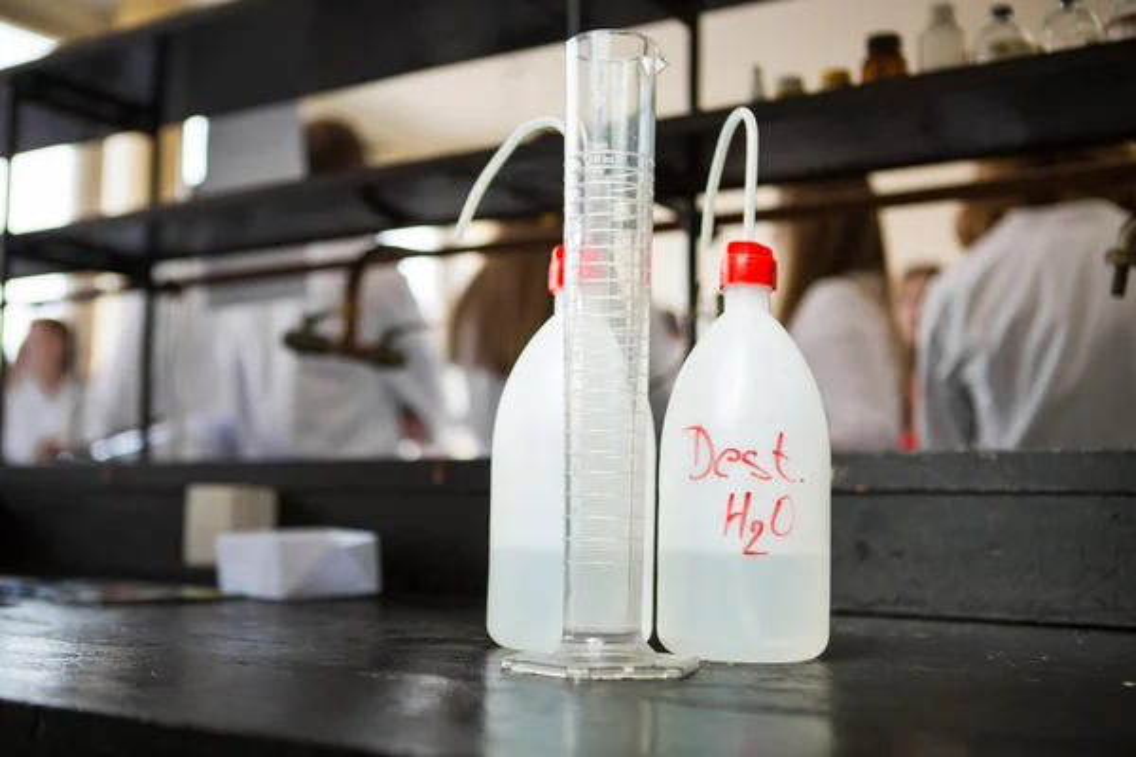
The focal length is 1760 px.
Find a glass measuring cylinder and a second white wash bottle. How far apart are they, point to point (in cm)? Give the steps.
Glass measuring cylinder: at (606, 360), depth ~ 86.0 cm
Second white wash bottle: at (745, 479), depth ~ 89.7 cm
Difference across the image ~ 9.3 cm
Depth difference = 89.7 - 86.0 = 3.7 cm
Straight-line distance = sqrt(difference across the image**2 + depth difference**2) = sqrt(9.3**2 + 3.7**2) = 10.0 cm
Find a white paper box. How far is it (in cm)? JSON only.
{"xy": [300, 564], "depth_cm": 130.0}
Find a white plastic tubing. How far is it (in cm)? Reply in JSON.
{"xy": [720, 167], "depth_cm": 92.5}
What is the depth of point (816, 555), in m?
0.90
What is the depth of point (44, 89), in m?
1.91
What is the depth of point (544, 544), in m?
0.94
